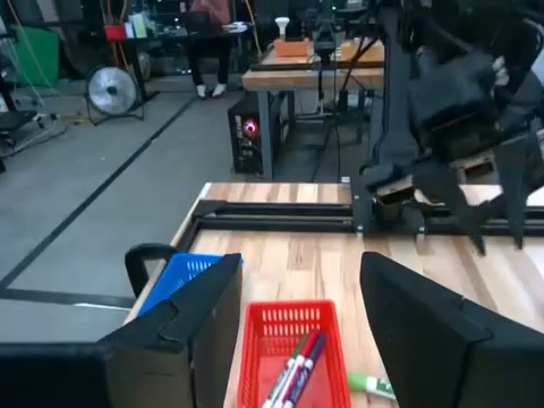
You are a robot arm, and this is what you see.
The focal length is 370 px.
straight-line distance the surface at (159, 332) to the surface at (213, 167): 3.0 metres
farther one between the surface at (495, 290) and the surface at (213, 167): The surface at (213, 167)
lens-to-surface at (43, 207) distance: 2.7 metres
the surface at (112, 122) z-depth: 4.2 metres
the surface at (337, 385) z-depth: 0.4 metres
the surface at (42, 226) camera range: 2.4 metres
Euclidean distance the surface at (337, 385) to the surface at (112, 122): 4.4 metres
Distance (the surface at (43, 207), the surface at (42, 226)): 0.3 metres
